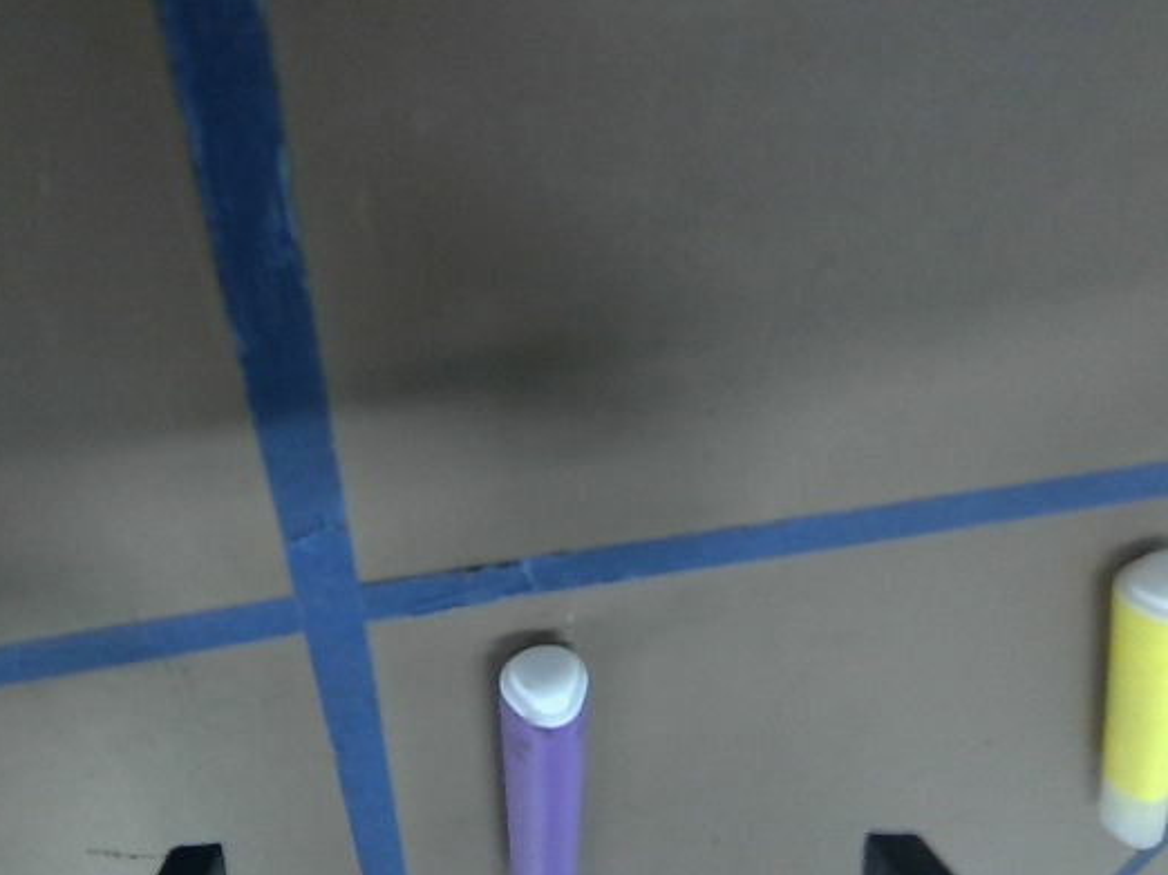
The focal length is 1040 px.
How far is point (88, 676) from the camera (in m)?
0.166
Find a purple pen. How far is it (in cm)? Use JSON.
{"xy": [544, 679], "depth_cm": 17.5}
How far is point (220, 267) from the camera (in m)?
0.118
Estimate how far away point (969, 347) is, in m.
0.149
